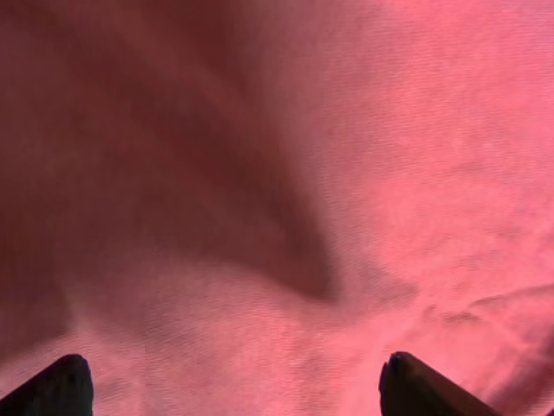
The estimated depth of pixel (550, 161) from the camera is 13.9 centimetres.
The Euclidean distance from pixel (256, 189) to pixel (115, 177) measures 3.4 centimetres.
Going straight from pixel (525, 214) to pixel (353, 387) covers 7.2 centimetres.
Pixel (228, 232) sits 11.2 centimetres from the camera.
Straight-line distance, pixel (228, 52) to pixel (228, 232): 4.3 centimetres.
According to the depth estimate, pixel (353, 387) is 13.6 centimetres from the camera.
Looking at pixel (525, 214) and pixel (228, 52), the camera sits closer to pixel (228, 52).
